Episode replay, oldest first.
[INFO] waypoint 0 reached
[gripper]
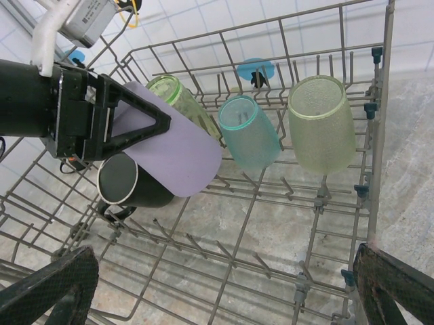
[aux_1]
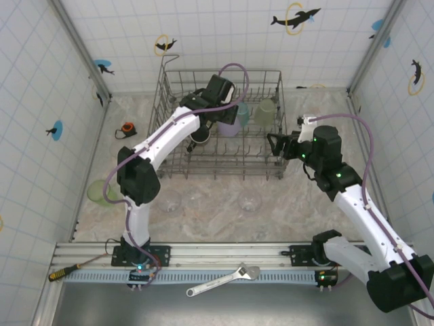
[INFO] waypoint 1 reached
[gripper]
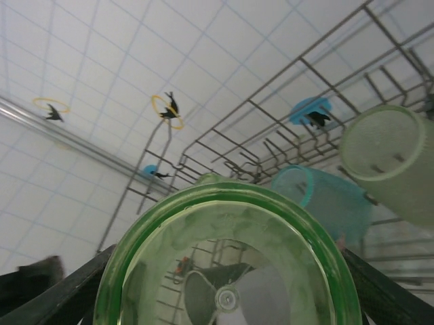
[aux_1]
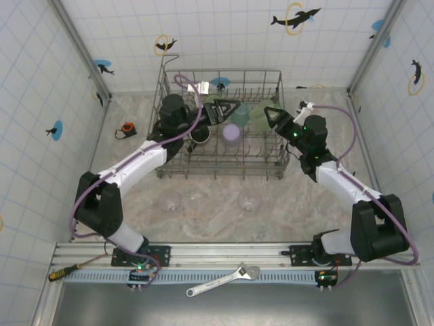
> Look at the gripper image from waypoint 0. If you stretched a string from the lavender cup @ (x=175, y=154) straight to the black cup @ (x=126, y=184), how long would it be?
Just about 5.0 inches.
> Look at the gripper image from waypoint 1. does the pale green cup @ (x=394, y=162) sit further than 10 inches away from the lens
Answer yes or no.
No
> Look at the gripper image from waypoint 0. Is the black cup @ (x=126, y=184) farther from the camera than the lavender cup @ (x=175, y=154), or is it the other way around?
The black cup lies farther out.
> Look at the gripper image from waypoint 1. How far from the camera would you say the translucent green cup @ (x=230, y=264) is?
Roughly 2.8 inches from the viewpoint.
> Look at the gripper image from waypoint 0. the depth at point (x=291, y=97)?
Maybe 11.5 inches.
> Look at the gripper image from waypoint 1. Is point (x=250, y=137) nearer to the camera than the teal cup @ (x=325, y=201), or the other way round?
The teal cup @ (x=325, y=201) is in front.
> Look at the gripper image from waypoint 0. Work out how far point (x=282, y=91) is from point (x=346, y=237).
12.9 inches or so.
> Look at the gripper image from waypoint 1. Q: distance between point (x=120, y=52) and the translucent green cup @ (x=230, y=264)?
I get 21.4 inches.
